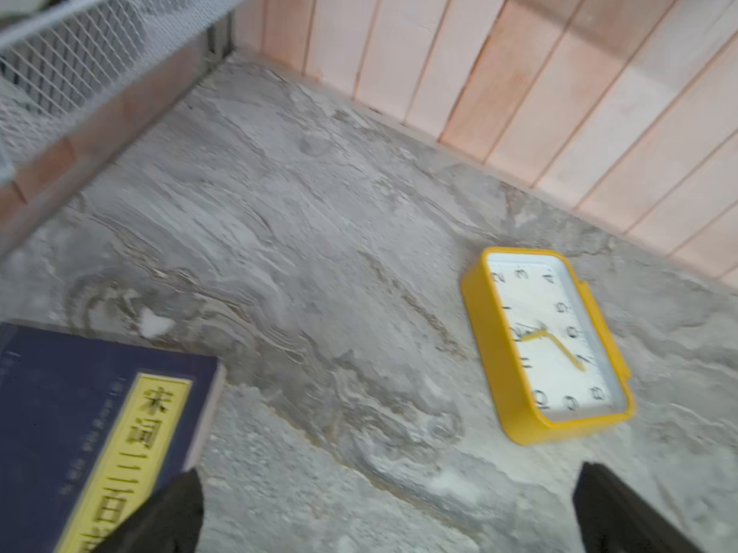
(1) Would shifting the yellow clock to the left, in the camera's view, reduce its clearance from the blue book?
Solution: Yes
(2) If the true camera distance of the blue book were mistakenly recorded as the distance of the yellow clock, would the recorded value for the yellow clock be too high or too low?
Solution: Too low
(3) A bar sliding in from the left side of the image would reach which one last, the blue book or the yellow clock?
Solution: The yellow clock
